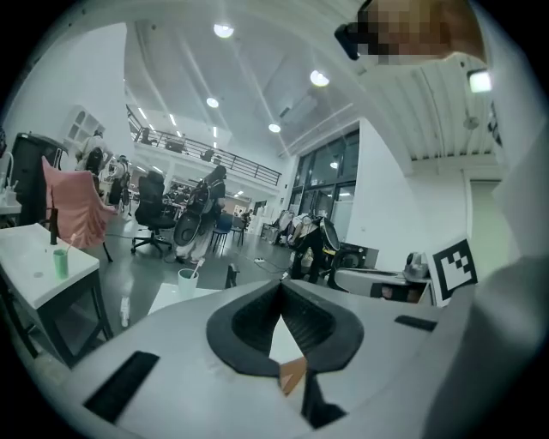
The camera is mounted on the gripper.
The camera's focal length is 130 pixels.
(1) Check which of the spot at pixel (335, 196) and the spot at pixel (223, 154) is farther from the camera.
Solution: Checking the spot at pixel (335, 196) against the spot at pixel (223, 154), the farther from the camera turns out to be the spot at pixel (223, 154).
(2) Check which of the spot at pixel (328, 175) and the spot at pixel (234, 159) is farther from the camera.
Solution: Checking the spot at pixel (328, 175) against the spot at pixel (234, 159), the farther from the camera turns out to be the spot at pixel (234, 159).
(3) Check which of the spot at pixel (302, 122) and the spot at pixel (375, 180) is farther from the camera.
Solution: Checking the spot at pixel (302, 122) against the spot at pixel (375, 180), the farther from the camera turns out to be the spot at pixel (302, 122).
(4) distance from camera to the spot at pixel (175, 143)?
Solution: The spot at pixel (175, 143) has a depth from the camera of 4.81 m.
